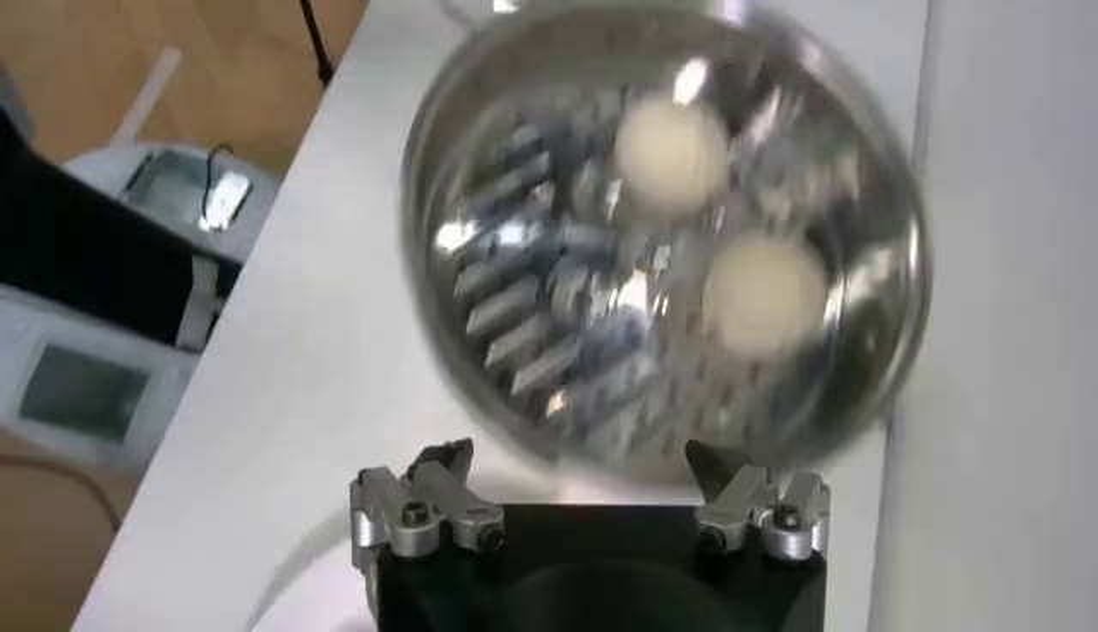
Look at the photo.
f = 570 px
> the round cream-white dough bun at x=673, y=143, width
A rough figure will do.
Around 3 inches
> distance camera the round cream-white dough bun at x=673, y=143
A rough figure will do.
Around 14 inches
